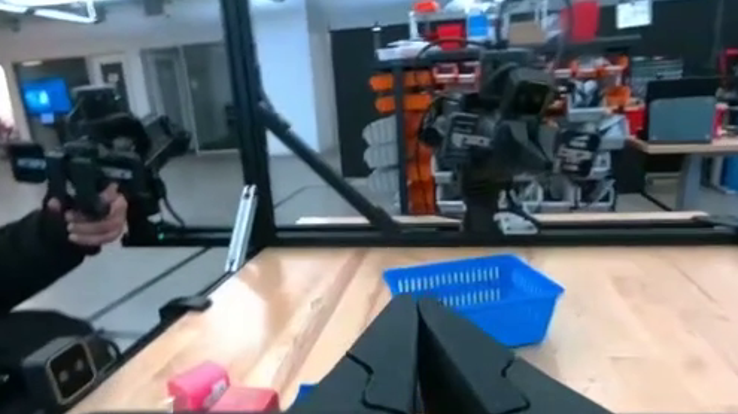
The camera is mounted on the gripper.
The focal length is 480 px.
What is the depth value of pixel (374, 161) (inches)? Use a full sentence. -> The camera is separated from pixel (374, 161) by 109 in.
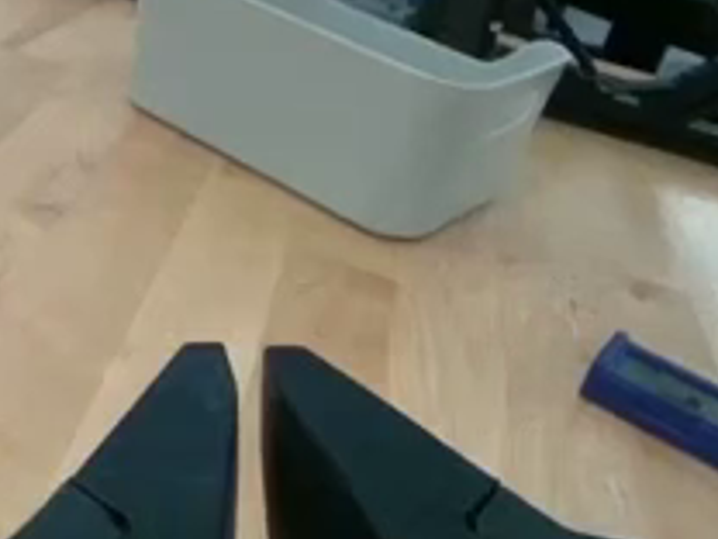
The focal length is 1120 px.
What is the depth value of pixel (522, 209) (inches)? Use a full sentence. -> The camera is separated from pixel (522, 209) by 24 in.
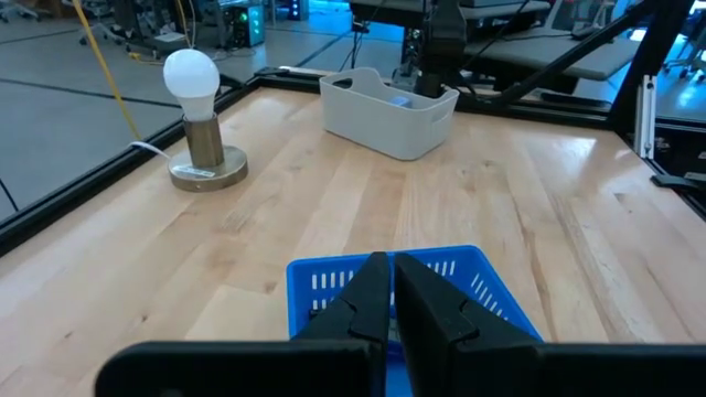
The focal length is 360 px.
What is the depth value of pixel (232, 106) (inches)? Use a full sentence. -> The camera is separated from pixel (232, 106) by 27 in.
